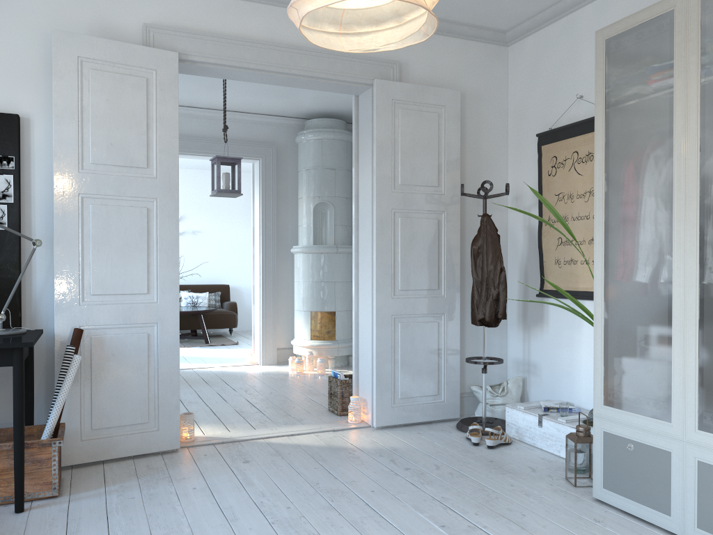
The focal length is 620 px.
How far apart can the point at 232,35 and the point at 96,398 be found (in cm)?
230

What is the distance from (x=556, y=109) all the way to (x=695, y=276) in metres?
2.10

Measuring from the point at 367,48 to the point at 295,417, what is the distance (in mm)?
3436

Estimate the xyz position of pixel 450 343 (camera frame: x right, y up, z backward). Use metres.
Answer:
(0.66, -0.45, -4.36)

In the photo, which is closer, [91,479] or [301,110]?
[91,479]

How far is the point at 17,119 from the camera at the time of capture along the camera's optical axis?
3.30 m

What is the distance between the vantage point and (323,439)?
391cm

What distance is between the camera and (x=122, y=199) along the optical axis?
3461 millimetres

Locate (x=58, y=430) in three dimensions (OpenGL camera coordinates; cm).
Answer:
(-153, -78, -317)

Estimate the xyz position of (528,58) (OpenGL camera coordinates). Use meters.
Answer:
(1.23, 1.57, -4.42)

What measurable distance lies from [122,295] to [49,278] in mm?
405

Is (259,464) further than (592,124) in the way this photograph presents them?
No

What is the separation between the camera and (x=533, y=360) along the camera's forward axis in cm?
440

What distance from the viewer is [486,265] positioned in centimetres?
407

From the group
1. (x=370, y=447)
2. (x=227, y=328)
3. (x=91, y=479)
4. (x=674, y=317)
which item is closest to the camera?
(x=674, y=317)

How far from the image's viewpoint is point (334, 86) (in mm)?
4159

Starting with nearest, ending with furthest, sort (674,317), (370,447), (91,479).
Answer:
(674,317), (91,479), (370,447)

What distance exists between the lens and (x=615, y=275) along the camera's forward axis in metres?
5.21

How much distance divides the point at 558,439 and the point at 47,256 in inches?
121

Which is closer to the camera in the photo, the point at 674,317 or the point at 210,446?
the point at 674,317

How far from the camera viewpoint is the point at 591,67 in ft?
12.7

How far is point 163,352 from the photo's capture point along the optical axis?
141 inches

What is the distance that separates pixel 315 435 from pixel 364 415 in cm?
46
